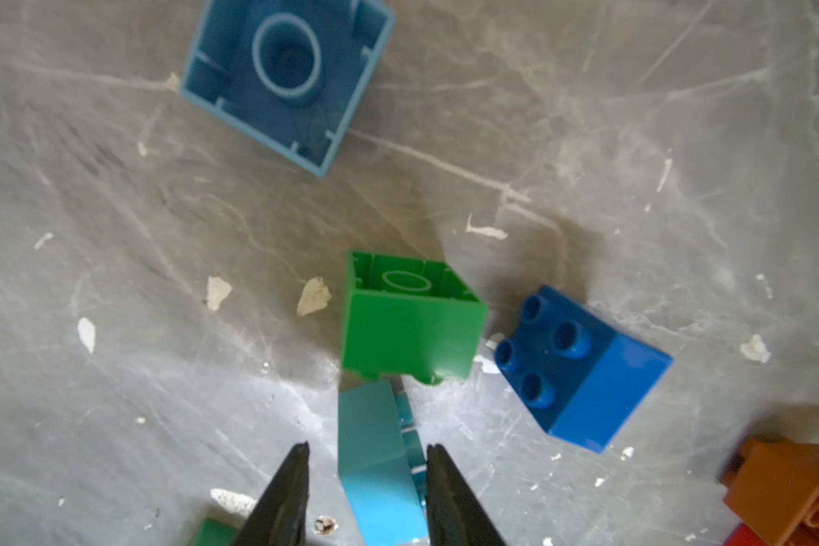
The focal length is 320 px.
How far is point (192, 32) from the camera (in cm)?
7.9
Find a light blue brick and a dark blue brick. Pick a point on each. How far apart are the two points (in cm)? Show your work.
Light blue brick: at (378, 471), depth ~ 8.6 cm
Dark blue brick: at (578, 365), depth ~ 8.4 cm
Gap in the image plane ~ 5.9 cm
Depth gap = 8.6 - 8.4 = 0.2 cm
Total distance = sqrt(gap in the image plane**2 + depth gap**2) = sqrt(5.9**2 + 0.2**2) = 5.9 cm
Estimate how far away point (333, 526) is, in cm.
13.6
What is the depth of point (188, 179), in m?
0.089
